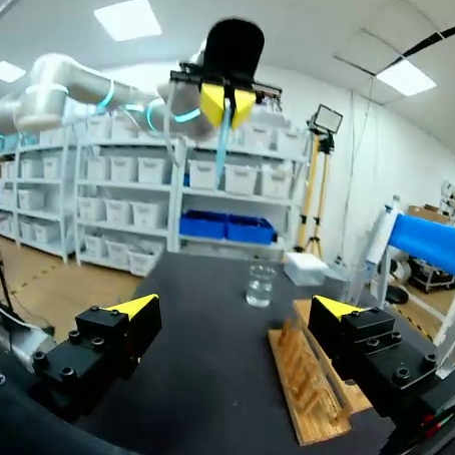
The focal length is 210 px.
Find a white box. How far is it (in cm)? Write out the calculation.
Location: (240, 175)
Endpoints: (239, 193), (242, 165)
Apparent size = √((242 - 239)² + (193 - 165)²) = 28 px
Physical size ≈ 24.2 cm
Depth = focal length · physical size / apparent size = 210 · 24.2 / 28 = 181.5 cm
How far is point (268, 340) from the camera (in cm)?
35.6
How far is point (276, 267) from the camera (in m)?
0.753
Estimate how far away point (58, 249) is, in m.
1.905
